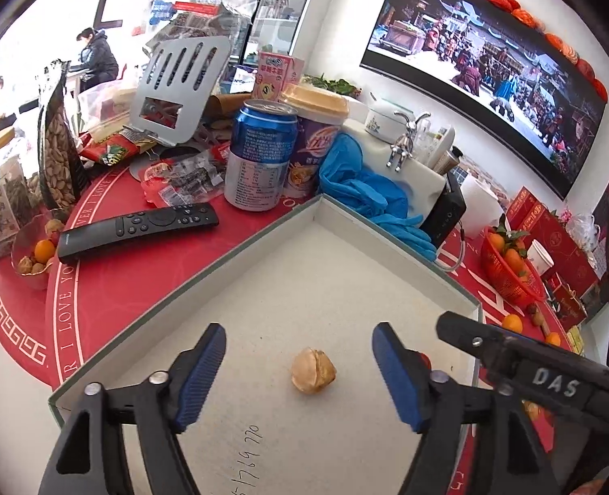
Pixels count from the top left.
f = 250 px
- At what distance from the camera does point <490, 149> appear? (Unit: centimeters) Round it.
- 134 cm
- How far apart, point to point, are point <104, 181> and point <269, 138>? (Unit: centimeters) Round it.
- 23 cm
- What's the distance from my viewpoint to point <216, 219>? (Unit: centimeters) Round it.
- 23 cm
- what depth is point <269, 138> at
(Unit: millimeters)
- 207 mm
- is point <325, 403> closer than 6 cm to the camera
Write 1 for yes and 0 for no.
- 0
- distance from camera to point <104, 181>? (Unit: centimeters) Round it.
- 24 cm
